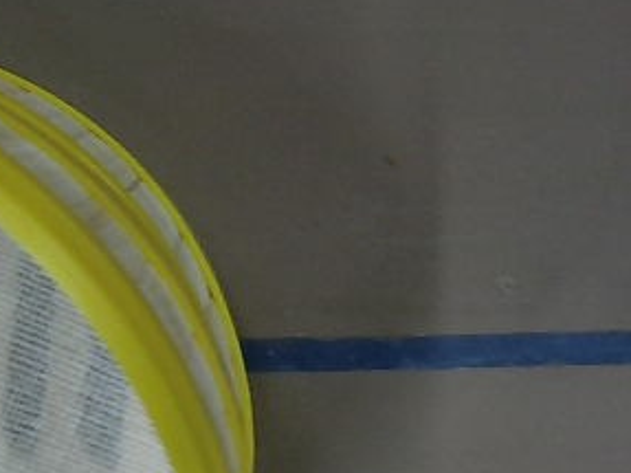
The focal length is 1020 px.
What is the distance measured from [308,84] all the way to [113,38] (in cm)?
5.4

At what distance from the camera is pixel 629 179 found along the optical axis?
0.293 meters

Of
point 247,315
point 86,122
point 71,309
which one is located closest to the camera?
point 71,309

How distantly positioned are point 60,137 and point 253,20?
0.077 metres

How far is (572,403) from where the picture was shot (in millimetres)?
301

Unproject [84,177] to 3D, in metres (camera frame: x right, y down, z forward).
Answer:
(-0.046, -0.012, 0.202)

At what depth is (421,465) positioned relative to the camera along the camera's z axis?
30.0cm

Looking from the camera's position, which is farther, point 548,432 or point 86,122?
point 548,432

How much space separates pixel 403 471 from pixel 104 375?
0.424ft

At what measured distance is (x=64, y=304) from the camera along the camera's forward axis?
0.196 m

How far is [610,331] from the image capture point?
29.9 centimetres

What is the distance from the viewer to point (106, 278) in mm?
168

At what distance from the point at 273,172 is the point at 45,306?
103 millimetres

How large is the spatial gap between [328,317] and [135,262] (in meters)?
0.114

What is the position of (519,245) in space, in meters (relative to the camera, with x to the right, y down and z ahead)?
(0.058, 0.003, 0.293)

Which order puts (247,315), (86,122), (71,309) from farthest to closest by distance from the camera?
(247,315)
(86,122)
(71,309)

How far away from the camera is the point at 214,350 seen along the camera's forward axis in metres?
0.217

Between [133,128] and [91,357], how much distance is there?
98mm

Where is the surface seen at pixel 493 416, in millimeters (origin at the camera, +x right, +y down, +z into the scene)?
(52, 53, 300)

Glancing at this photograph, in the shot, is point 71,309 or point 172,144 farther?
point 172,144

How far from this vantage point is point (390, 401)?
29.7 centimetres

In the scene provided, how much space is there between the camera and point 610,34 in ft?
0.942

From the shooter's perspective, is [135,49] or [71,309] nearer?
[71,309]
